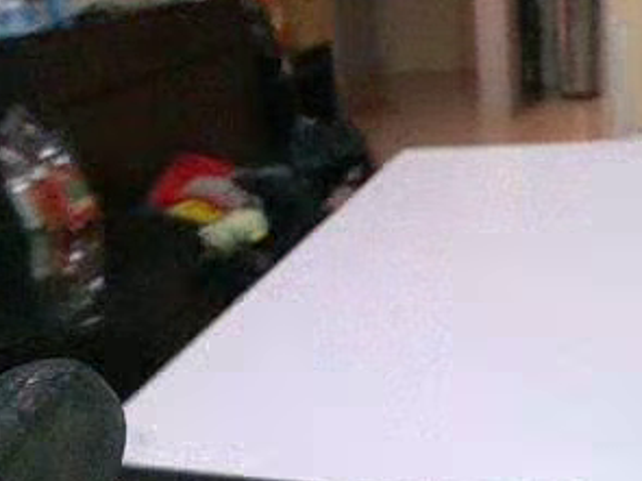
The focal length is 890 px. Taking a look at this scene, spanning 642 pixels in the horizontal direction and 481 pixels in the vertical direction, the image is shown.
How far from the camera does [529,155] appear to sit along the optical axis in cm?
90.6

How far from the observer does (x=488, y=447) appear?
41.3 centimetres

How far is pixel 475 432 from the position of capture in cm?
42.7

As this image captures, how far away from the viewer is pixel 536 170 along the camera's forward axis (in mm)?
866

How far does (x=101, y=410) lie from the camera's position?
0.096 m
